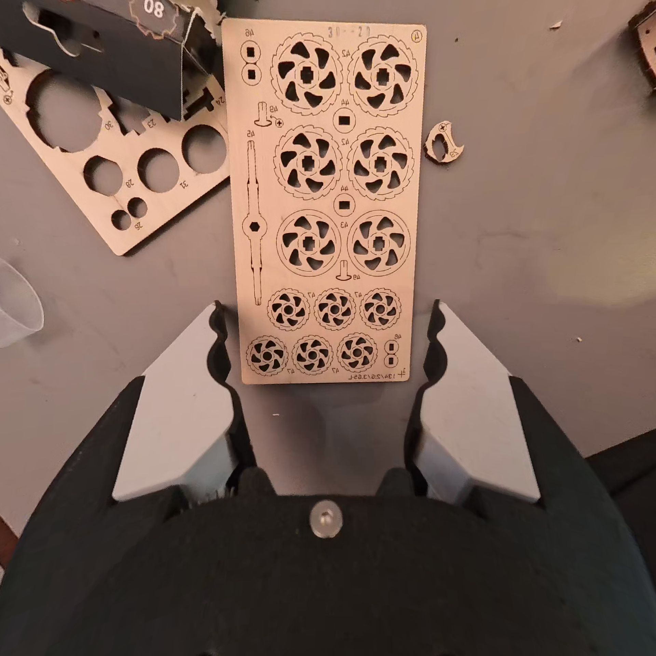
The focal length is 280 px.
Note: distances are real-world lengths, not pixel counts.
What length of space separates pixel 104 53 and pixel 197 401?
0.14 m

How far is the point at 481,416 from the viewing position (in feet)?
0.24

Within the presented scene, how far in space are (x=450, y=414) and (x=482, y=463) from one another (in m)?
0.01

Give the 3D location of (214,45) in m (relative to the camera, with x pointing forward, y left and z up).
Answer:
(0.120, 0.050, 0.123)

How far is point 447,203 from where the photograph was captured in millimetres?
138

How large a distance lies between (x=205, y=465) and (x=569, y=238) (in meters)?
0.19

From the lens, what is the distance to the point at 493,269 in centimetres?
14.4

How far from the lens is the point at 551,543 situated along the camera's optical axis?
0.05 metres

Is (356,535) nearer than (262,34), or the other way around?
(356,535)

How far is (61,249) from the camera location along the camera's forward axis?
142 mm

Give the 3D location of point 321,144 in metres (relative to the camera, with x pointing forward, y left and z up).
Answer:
(0.132, 0.003, 0.088)

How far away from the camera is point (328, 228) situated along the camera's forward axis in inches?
5.45

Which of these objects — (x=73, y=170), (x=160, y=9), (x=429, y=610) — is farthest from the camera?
(x=73, y=170)

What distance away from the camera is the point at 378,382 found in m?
0.15

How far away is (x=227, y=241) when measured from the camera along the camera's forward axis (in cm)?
14.2

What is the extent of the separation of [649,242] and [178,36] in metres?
0.23

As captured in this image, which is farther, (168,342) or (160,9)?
(168,342)
